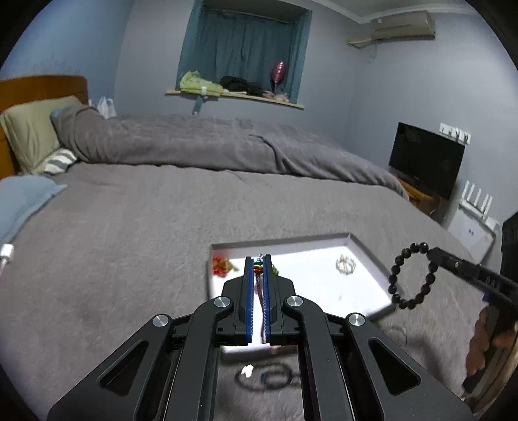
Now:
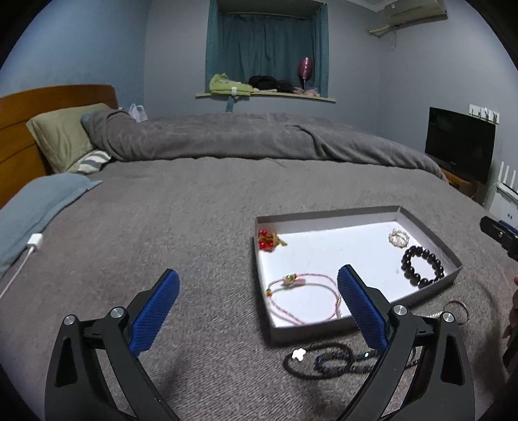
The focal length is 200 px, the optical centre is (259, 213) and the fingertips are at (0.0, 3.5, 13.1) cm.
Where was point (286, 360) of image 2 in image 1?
[237, 375]
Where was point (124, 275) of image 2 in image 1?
[95, 295]
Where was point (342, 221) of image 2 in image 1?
[292, 246]
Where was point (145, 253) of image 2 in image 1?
[112, 274]
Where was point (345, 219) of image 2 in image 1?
[296, 245]
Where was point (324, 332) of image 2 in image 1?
[269, 353]
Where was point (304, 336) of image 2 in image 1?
[252, 356]
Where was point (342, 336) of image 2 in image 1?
[284, 357]
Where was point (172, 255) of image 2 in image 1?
[136, 277]
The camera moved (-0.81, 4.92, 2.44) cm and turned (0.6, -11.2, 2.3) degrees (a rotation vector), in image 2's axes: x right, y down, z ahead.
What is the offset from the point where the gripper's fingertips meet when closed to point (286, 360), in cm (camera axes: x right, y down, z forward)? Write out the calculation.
Match in image 1: (237, 375)
Lens distortion: too large to triangulate
Depth by eye ≈ 14.1 cm
Right of the camera ≈ 2.4 cm
Down from the camera ≈ 13.0 cm
From the fingertips = (right, down, depth) - fingertips = (2.4, 13.0, 14.1) - (0.0, 3.5, 13.1) = (2.4, 9.5, 1.0) cm
Would closing now pinch that exact spot? no
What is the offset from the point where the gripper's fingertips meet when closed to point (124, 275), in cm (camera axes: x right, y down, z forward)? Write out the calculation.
Match in image 1: (95, 295)
Lens distortion: too large to triangulate
Depth by eye ≈ 22.2 cm
Right of the camera ≈ -18.7 cm
Down from the camera ≈ 8.6 cm
From the fingertips = (right, down, depth) - fingertips = (-18.7, 8.6, 22.2) - (0.0, 3.5, 13.1) = (-18.7, 5.1, 9.1) cm
Would closing now pinch that exact spot? no
